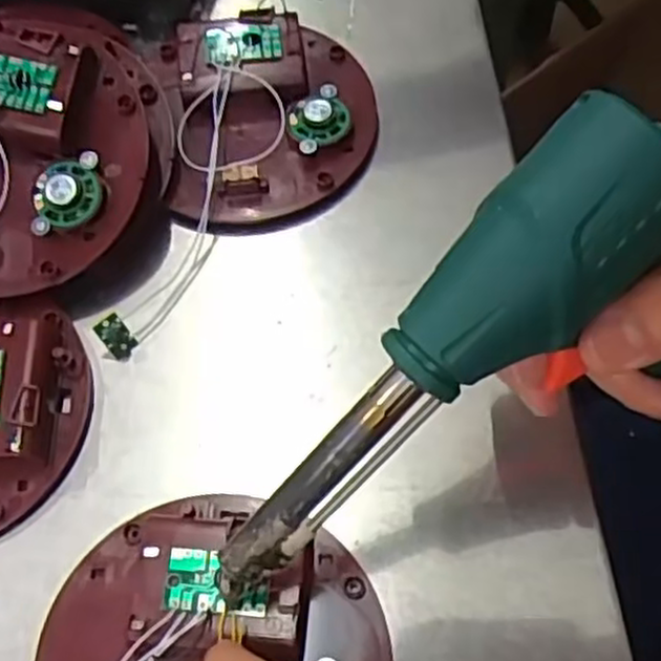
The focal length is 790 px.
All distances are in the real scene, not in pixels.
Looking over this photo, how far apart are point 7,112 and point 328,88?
0.144 meters

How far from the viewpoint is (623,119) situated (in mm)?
198

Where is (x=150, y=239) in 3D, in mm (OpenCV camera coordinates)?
(-79, -39, 354)

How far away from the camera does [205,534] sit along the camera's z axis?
0.273m

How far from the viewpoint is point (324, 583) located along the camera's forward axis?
277 mm

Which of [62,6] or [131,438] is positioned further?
[62,6]

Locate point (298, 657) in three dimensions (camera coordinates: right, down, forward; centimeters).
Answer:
(-1.1, 10.7, 25.2)

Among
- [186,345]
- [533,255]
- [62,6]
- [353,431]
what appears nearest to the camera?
[533,255]

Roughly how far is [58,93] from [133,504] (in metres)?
0.171

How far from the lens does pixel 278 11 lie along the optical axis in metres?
0.404

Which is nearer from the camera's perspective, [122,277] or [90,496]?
[90,496]

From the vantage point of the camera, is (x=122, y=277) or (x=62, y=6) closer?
(x=122, y=277)

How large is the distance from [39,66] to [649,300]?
0.259 meters

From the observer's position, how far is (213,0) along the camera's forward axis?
0.448 metres

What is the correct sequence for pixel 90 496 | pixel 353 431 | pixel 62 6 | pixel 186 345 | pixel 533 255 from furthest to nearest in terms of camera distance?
pixel 62 6 > pixel 186 345 > pixel 90 496 > pixel 353 431 > pixel 533 255

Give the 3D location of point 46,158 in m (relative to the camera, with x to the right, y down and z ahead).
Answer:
(-0.121, -0.072, 0.345)

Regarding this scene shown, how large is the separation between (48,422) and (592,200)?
0.718 ft

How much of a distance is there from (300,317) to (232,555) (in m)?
0.129

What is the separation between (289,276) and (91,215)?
87mm

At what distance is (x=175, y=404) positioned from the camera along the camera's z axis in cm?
32.5

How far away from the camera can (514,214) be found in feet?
0.667

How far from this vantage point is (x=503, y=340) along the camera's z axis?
0.210 meters

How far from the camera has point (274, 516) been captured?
0.231 meters
